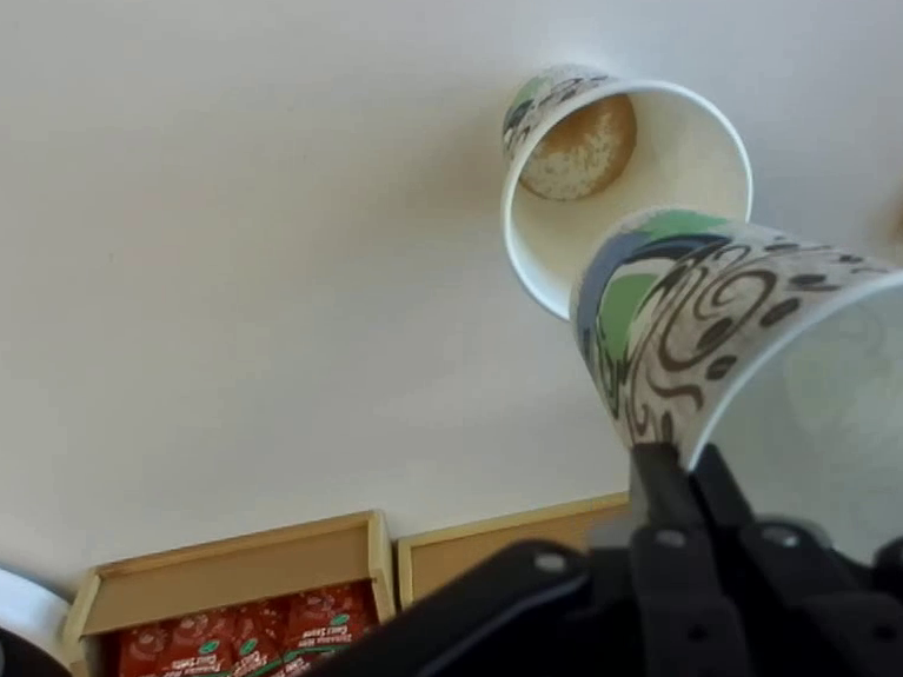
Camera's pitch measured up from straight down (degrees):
29°
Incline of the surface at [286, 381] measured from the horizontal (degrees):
0°
